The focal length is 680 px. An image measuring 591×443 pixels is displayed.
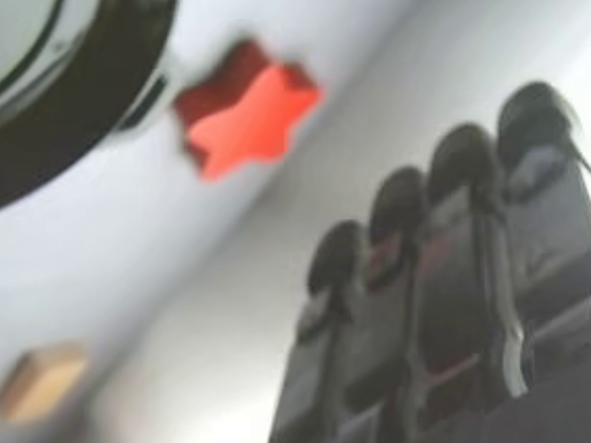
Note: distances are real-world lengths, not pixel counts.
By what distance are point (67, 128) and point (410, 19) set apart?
0.148 meters

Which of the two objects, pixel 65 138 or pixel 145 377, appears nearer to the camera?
pixel 65 138

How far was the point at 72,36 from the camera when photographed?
8.07 inches

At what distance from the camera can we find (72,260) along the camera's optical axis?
295 millimetres

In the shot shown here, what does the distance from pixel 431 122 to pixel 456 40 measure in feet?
0.106

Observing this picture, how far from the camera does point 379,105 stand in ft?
1.001

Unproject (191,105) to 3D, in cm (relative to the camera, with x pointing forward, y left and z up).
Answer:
(25.1, 3.7, 4.0)

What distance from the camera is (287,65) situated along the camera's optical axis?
270mm

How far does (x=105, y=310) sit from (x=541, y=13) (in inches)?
9.41

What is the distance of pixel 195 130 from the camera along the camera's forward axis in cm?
25.1

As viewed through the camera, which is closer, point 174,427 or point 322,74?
point 322,74

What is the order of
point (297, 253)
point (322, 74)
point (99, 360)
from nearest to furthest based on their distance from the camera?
point (322, 74)
point (297, 253)
point (99, 360)

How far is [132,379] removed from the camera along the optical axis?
0.406 meters

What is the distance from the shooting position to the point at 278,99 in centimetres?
26.1

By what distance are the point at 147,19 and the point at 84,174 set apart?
3.06 inches

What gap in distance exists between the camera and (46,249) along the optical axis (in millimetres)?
280

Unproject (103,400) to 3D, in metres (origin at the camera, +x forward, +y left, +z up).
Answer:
(0.422, 0.122, -0.113)

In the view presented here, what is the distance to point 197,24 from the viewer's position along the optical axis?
0.233m

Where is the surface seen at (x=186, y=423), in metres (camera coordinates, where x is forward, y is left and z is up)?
(0.390, 0.065, -0.119)

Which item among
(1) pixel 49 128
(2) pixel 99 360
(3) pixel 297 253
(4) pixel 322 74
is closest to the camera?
(1) pixel 49 128

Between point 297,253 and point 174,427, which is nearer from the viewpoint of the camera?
point 297,253

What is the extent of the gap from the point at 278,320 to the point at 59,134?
6.51 inches

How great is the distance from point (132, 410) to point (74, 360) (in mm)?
74
